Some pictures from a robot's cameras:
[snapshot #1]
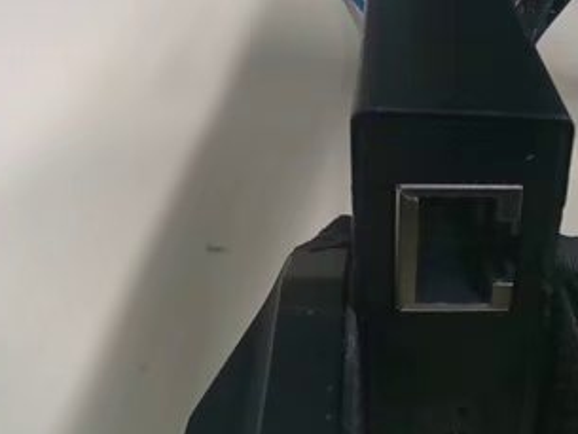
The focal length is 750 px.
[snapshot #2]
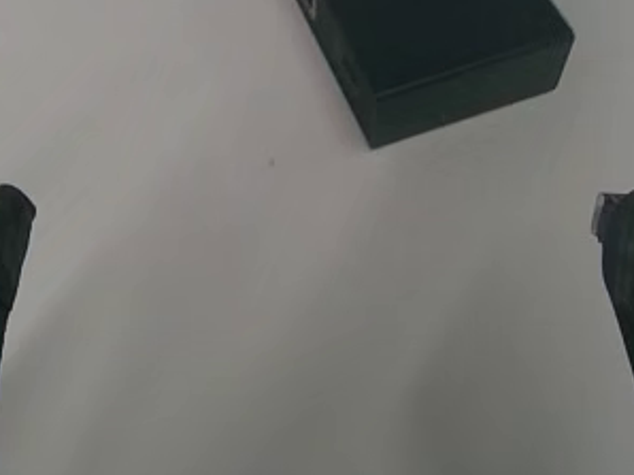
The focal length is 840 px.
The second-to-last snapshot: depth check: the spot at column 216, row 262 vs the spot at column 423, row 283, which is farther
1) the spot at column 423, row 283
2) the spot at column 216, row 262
2
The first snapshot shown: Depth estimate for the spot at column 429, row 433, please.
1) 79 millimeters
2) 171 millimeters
1
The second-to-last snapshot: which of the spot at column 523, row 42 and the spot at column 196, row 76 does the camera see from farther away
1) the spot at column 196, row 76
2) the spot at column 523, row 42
1
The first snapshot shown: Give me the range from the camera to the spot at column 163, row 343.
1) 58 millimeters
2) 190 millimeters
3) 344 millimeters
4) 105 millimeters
2
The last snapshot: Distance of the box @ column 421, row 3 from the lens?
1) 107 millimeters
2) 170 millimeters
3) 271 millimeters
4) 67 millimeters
2
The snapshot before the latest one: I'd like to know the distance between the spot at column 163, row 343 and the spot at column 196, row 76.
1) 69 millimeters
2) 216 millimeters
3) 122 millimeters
3
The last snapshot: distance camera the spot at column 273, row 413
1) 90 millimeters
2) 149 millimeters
2
